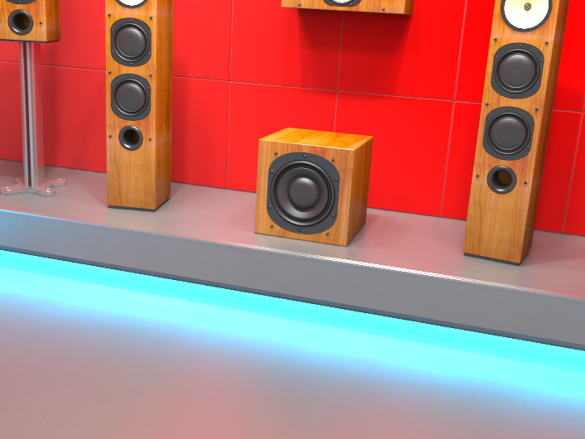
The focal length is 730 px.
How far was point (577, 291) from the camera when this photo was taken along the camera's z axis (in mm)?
2373

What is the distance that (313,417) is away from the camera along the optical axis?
200 cm

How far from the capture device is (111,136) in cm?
291

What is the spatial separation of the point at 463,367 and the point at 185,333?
921mm

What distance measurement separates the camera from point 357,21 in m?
3.09

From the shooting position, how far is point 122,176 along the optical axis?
296cm

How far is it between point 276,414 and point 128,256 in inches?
40.5

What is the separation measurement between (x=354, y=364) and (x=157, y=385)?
2.05 ft

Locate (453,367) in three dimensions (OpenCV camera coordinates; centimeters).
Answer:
(51, 47, 235)

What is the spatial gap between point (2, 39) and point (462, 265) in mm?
2017

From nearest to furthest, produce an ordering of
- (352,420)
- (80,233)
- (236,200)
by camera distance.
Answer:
(352,420)
(80,233)
(236,200)

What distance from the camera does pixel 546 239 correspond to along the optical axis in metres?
2.94

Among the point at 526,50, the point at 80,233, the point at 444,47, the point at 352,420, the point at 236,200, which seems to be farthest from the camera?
the point at 236,200

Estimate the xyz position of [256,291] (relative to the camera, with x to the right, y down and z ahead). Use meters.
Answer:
(-0.14, 0.28, 2.87)

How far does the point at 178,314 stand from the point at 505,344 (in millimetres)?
1154

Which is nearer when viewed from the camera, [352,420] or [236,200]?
[352,420]

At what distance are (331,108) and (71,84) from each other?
4.28 feet

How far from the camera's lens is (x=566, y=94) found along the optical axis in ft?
9.57

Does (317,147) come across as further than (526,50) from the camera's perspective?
Yes

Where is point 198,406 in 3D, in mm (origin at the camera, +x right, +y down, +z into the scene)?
(-259, 516, 2023)

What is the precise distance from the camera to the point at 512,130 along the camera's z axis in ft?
8.18

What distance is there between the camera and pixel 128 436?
1856mm

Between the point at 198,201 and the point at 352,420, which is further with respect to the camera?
the point at 198,201
